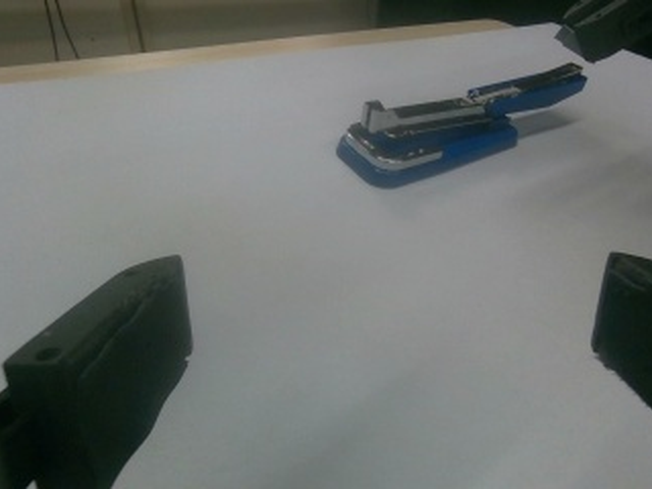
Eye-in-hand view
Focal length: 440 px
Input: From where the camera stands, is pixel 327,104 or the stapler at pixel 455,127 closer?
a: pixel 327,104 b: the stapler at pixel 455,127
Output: b
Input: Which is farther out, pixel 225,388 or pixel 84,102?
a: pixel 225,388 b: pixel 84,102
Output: b
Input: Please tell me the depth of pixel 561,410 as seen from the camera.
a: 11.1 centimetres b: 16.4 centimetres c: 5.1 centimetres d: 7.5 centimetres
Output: b
